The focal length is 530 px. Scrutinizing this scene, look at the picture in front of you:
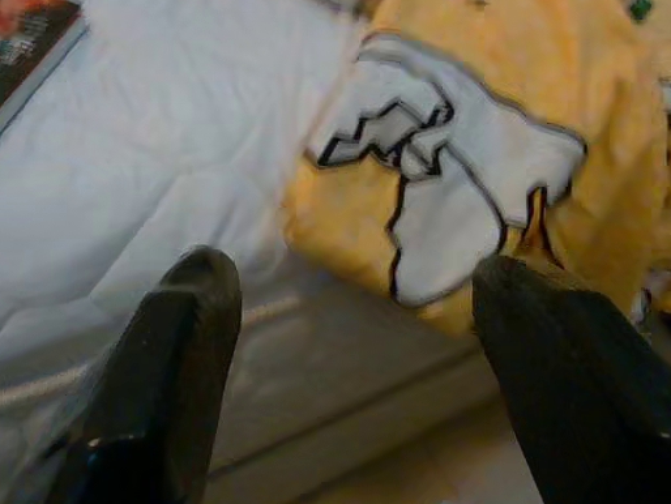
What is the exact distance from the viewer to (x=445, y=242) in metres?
0.407

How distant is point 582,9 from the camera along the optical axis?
483mm

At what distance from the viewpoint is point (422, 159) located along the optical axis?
1.334ft

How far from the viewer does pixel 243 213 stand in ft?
1.176

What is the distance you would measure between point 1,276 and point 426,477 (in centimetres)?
73.2

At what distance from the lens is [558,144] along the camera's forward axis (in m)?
0.445

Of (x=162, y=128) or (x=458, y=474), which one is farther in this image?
(x=458, y=474)

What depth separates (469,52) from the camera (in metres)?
0.450

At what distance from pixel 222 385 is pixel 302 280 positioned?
0.312 metres

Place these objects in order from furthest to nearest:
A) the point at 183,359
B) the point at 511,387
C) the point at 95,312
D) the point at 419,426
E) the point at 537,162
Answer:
the point at 419,426 > the point at 537,162 > the point at 95,312 > the point at 511,387 > the point at 183,359

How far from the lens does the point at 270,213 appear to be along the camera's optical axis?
1.188 feet

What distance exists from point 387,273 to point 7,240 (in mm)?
240

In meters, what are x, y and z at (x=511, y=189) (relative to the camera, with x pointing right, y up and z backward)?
(0.139, 0.049, -0.429)

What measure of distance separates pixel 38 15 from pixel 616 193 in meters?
0.497

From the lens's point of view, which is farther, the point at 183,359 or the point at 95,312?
the point at 95,312

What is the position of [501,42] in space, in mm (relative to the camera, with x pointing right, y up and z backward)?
(144, 182, -461)

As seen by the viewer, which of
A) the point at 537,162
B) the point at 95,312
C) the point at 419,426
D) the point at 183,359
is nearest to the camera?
the point at 183,359

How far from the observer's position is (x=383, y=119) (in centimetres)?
39.7

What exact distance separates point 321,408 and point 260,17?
0.393m

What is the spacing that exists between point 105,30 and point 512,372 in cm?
42.8

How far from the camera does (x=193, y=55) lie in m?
0.413

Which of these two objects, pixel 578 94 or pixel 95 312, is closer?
pixel 95 312

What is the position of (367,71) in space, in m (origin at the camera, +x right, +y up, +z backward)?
(0.024, 0.138, -0.406)
